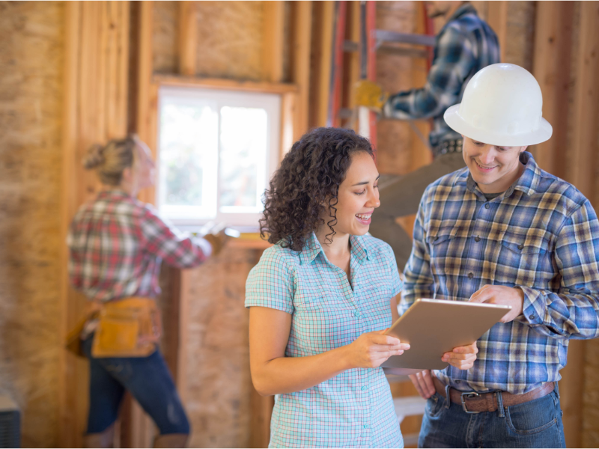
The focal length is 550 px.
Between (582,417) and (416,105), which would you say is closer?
(416,105)

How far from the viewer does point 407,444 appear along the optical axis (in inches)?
111

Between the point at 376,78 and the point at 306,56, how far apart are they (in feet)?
1.63

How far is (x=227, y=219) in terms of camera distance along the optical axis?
3.77 metres

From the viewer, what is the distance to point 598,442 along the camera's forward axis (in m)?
2.70

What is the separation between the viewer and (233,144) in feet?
12.4

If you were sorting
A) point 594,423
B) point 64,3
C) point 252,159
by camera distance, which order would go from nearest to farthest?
point 594,423, point 64,3, point 252,159

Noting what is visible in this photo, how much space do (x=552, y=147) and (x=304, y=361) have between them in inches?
86.8

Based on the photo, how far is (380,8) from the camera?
3.65 meters

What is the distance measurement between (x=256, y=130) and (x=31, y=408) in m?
2.26

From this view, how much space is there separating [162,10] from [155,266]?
5.38ft

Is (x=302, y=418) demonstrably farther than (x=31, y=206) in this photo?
No

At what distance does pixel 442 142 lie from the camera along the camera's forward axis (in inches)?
88.6

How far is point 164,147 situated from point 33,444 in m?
2.00

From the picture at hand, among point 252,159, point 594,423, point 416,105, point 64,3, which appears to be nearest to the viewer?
point 416,105

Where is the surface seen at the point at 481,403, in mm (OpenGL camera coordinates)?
(513, -504, -1535)

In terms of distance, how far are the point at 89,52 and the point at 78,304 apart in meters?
1.49

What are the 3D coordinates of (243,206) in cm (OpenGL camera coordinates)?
(-39, 13, -386)

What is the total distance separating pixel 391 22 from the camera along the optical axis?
3.68 meters

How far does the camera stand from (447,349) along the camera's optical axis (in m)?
1.36

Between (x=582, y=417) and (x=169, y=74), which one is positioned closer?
(x=582, y=417)

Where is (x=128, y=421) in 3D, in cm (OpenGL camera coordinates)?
(-110, -127, -353)

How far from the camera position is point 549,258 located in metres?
1.47
